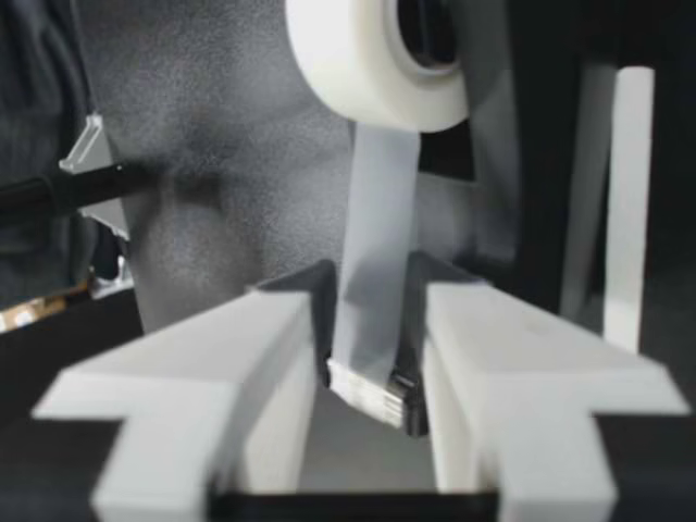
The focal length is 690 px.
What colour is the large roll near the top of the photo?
The roll is white or off-white.
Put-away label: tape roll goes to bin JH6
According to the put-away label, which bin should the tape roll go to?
Bin JH6
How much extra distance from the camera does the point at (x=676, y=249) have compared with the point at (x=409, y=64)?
That's about 2.3 centimeters.
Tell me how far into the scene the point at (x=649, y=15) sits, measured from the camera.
It's roughly 15.3 centimeters from the lens.
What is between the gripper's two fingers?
The end of a pale strip
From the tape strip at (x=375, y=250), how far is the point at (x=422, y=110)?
Just about 3.2 centimeters.
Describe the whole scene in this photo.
A close-up view shows two pale gripper fingers with dark tips over a grey, textured surface. A roll sits at the top with a strip running down from it towards the fingers. There are dark areas on both sides, and a slim white bar stands out on the right.
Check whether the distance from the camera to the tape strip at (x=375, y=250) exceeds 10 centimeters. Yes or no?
Yes
